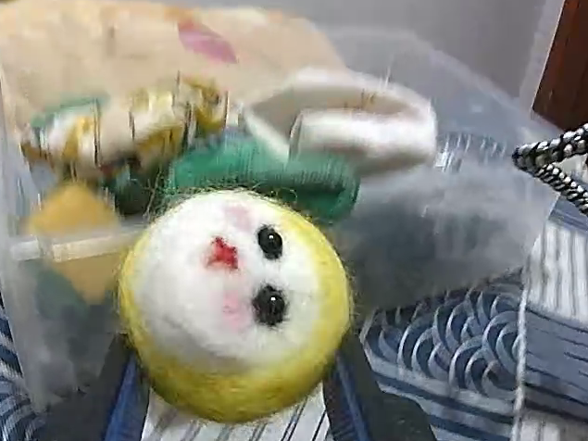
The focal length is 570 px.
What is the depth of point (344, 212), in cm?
17.1
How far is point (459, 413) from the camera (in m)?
0.200
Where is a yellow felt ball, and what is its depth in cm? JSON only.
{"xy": [232, 307], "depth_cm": 10.1}
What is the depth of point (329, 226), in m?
0.172
